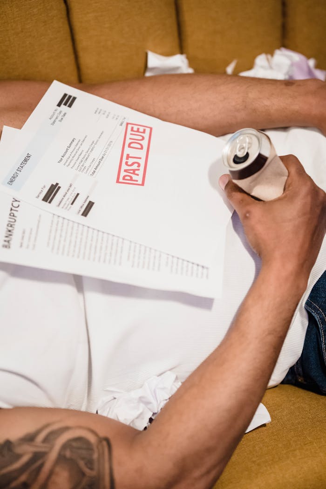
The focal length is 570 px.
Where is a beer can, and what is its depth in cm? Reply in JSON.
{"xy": [254, 164], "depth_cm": 65.8}
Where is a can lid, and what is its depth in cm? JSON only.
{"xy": [244, 148], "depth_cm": 67.0}
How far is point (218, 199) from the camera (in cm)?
76.8
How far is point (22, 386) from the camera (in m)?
0.714
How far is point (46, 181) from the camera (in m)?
0.748
